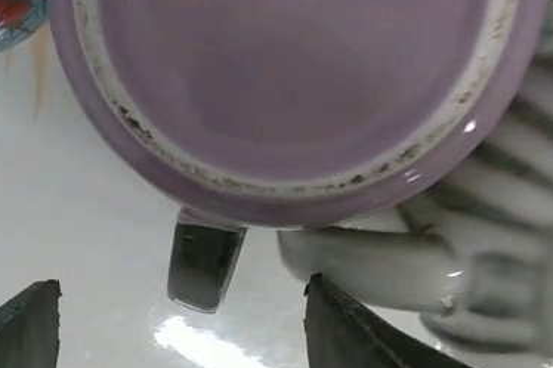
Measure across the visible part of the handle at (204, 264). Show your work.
Actual size ~ 1.7 cm
Opposite edges: (171, 253), (231, 273)
Size in the image = sqrt((231 - 171)**2 + (273 - 253)**2) = 63 px
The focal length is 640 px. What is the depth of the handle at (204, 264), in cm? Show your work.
Distance from the camera = focal length * actual size / size in the image = 640 * 1.7 / 63 = 17.3 cm
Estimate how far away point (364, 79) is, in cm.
10.6
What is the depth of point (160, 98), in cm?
10.9
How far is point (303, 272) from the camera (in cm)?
15.0
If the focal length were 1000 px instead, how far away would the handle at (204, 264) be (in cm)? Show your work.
Distance from the camera = focal length * actual size / size in the image = 1000 * 1.7 / 63 = 27.0 cm
